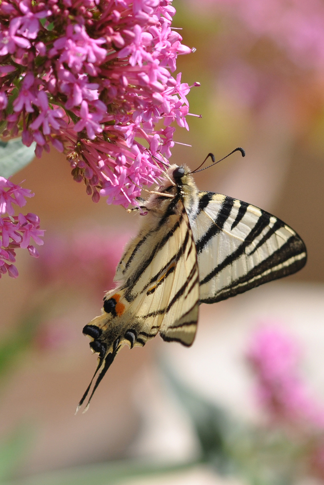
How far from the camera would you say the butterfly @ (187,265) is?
about 0.136 metres
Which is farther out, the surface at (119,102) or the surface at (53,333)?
the surface at (53,333)
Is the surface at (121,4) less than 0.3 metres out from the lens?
yes
